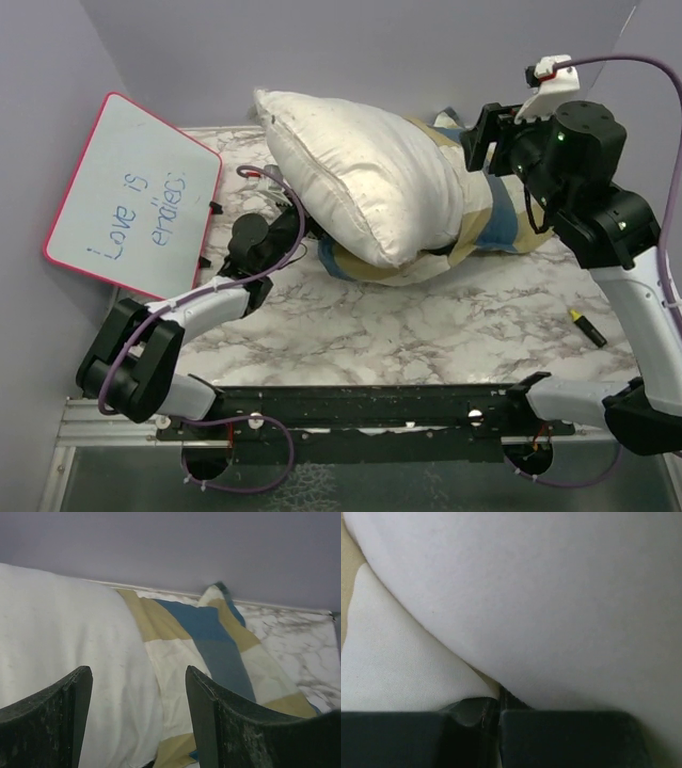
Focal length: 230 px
The pillow at x=25, y=629 lies to the gripper's left.
The pillow at x=25, y=629 lies ahead of the gripper tips, along the gripper axis, by 7 cm.
